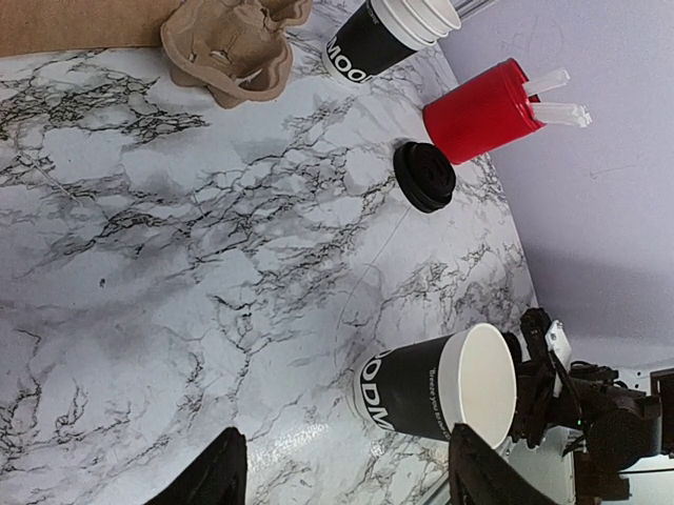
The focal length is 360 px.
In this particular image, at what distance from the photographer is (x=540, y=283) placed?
0.669 metres

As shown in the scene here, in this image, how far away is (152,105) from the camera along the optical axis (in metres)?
0.220

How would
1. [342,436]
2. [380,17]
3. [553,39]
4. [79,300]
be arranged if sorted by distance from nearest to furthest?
[79,300], [342,436], [380,17], [553,39]

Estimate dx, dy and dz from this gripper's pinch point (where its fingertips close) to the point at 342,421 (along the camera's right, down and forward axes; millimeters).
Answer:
(-2, 76, 171)

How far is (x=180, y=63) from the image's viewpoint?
19.5 centimetres

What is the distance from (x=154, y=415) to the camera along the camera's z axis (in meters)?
0.177

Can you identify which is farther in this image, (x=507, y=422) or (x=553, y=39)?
(x=553, y=39)

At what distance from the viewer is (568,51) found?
1.720 ft

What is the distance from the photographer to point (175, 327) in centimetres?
20.1

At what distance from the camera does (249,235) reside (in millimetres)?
253

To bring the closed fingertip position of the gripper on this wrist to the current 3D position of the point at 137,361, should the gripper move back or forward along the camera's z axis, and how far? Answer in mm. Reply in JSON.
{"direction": "forward", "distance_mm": 87}

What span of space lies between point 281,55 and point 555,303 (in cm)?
68.7

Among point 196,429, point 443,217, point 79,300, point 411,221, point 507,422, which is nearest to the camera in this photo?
point 79,300

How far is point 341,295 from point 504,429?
0.169 metres

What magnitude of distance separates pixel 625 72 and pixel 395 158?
1.728 feet

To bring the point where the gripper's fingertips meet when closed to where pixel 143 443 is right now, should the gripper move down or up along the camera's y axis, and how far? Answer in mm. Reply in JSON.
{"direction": "down", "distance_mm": 55}

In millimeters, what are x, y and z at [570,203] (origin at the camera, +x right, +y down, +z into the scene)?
(445, -110, 597)

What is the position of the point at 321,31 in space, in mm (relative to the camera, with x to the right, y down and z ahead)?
(-27, -284, 381)

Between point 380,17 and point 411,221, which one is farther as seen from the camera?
point 411,221

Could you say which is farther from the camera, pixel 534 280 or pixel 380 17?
pixel 534 280

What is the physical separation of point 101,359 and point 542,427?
0.401m

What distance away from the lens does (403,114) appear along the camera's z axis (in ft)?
1.466

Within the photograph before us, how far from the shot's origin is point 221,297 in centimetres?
22.7

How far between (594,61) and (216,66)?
2.204ft

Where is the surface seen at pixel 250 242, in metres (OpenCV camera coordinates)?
(-0.068, -0.012, 0.252)

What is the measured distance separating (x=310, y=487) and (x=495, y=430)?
14.1 cm

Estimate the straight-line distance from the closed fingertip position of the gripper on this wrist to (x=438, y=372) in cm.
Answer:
13.1
